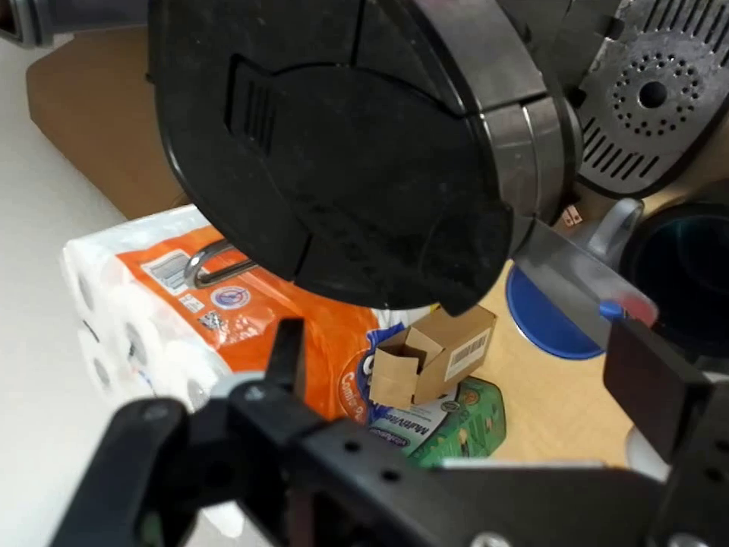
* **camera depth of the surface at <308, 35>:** 7.7 inches
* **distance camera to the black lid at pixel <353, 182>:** 8.2 inches
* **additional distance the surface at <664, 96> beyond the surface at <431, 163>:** 7.3 inches
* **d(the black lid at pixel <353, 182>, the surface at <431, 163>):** 1.5 inches
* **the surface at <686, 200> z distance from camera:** 14.0 inches
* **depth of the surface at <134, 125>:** 37.7 inches
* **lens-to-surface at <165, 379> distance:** 19.5 inches
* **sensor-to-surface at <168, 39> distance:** 9.8 inches
